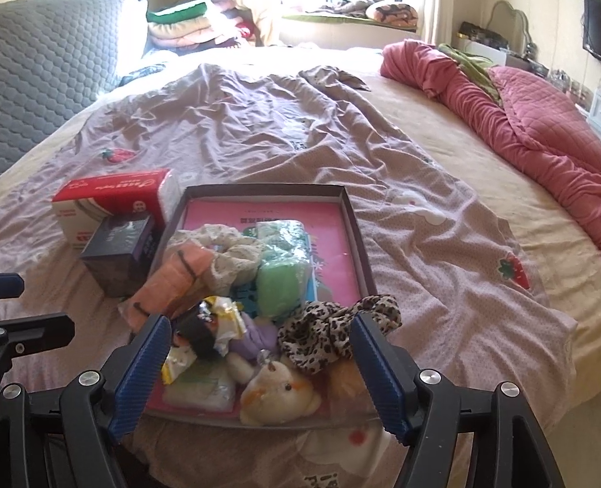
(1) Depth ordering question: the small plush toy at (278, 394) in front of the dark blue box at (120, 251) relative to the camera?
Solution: yes
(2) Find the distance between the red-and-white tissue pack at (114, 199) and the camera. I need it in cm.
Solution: 30.7cm
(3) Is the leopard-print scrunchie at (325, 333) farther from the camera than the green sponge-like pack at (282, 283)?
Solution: no
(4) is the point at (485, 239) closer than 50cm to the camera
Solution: yes
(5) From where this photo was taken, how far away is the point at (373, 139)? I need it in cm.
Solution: 56.1cm
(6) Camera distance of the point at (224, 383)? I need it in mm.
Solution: 212mm
